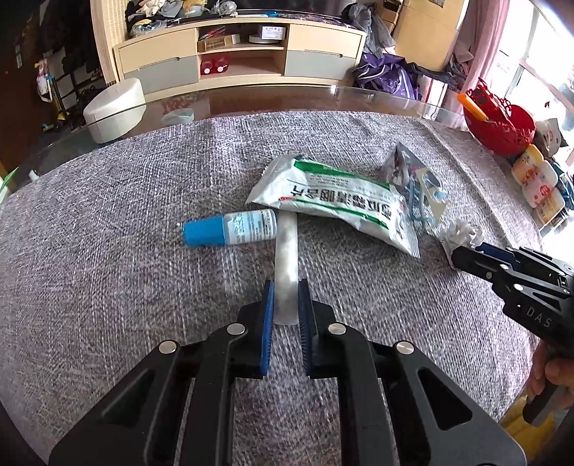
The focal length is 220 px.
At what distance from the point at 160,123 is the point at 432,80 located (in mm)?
1673

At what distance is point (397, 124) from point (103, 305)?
38.2cm

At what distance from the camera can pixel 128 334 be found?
9.9cm

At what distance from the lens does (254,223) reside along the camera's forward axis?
130 mm

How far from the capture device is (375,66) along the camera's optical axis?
1.073 m

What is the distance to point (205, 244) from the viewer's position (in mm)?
127

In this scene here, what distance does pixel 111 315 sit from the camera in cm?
10.2

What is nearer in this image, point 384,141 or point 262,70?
point 384,141

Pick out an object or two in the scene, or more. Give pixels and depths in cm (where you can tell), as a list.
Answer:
- white round stool (114, 107)
- red basket (498, 125)
- blue cap (205, 231): 12.4 cm
- TV cabinet (240, 53)
- grey cloth (106, 251): 12.4 cm
- white tube (286, 258): 12.9 cm

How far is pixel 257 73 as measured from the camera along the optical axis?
3.471 ft

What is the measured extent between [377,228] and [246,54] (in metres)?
1.568

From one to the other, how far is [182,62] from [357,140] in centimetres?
122.8

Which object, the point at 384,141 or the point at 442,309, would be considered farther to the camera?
the point at 384,141

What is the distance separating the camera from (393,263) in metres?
0.144

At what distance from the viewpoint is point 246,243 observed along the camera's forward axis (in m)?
0.140

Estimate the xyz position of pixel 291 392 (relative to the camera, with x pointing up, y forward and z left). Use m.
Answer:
(-0.085, 0.096, -0.002)

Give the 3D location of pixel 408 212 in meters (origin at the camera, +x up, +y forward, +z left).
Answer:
(0.016, 0.153, -0.093)
